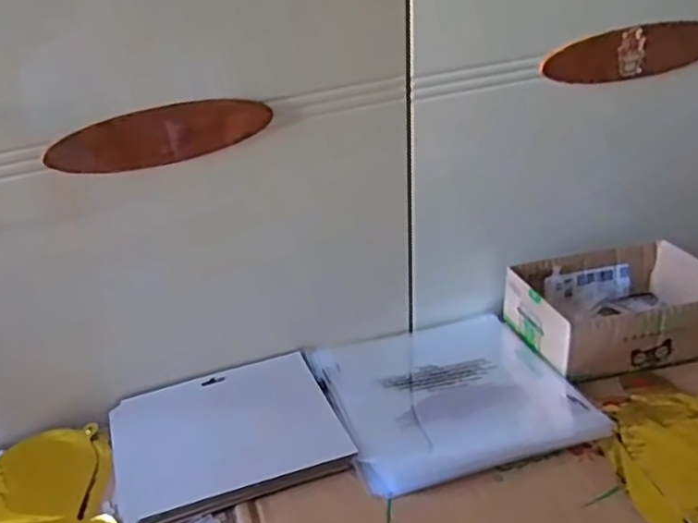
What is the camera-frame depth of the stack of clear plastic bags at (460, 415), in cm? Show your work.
Edges: (368, 487), (611, 419)
True span across the view ≈ 24.8 cm
Span in the image = √((611 - 368)² + (487 - 419)²) = 252 px
Focal length ≈ 640 px
Distance from the camera = focal length × true span / span in the image = 640 × 24.8 / 252 = 63.0 cm
